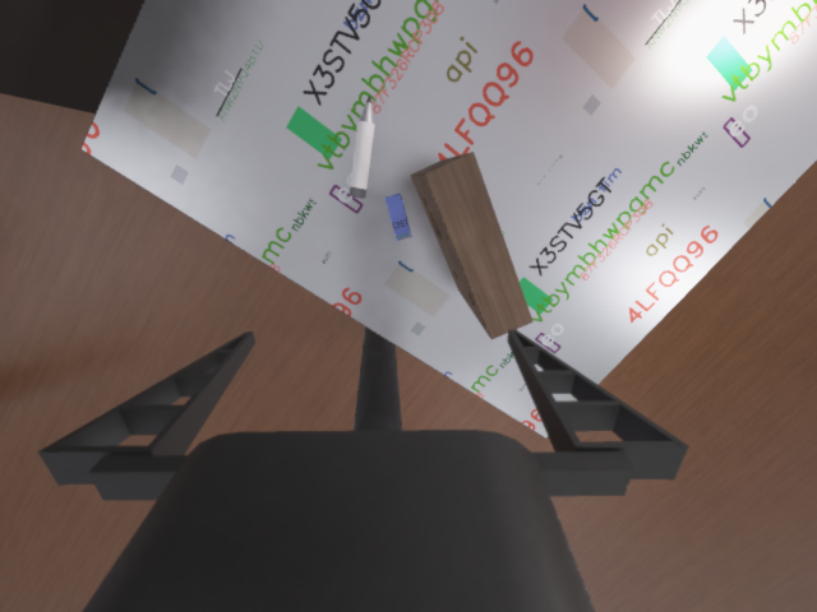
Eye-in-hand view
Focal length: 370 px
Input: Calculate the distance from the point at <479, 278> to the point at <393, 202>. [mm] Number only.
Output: 173
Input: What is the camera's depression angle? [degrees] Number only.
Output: 70
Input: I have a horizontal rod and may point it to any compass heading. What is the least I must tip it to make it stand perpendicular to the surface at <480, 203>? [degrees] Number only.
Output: 90
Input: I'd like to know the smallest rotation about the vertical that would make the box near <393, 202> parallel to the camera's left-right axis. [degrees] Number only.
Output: 75
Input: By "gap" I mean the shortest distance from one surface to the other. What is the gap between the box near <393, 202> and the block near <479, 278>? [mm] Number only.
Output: 19
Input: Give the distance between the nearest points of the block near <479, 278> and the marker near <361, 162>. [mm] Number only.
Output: 49
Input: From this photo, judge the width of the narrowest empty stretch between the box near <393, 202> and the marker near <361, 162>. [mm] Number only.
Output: 23
